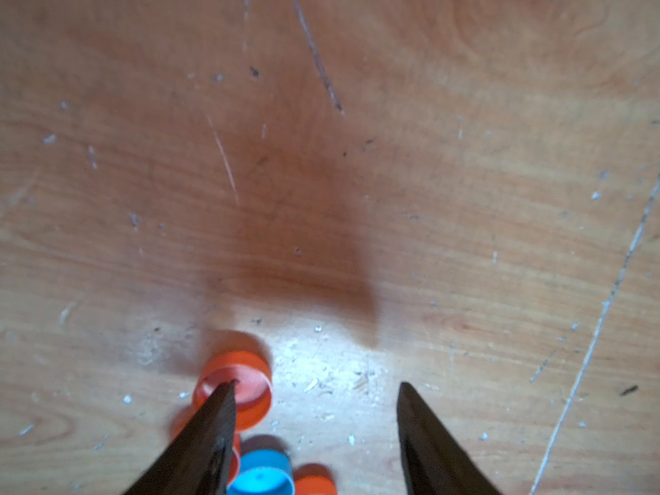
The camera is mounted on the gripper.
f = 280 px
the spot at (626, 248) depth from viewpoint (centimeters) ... 12.2
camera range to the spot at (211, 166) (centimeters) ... 7.8
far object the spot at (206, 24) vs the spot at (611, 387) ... spot at (611, 387)
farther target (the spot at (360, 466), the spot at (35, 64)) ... spot at (360, 466)
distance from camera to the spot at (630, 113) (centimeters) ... 10.4
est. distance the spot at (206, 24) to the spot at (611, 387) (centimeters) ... 21.9
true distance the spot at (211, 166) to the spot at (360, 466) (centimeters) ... 13.1
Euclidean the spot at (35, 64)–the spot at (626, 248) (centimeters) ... 20.7
